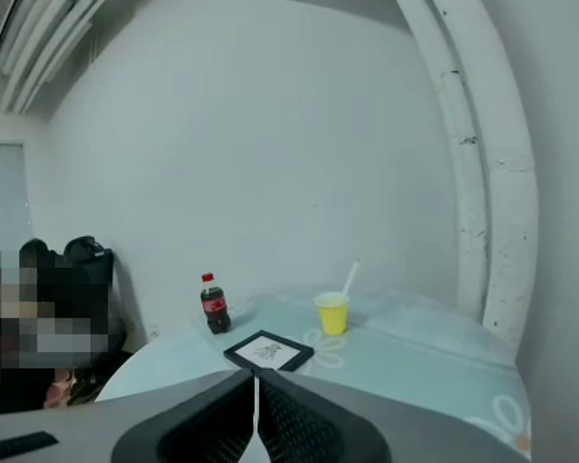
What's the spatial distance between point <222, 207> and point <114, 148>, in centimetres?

About 92.7 centimetres, straight-line.

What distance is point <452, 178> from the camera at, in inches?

It's roughly 30.1 inches from the lens.

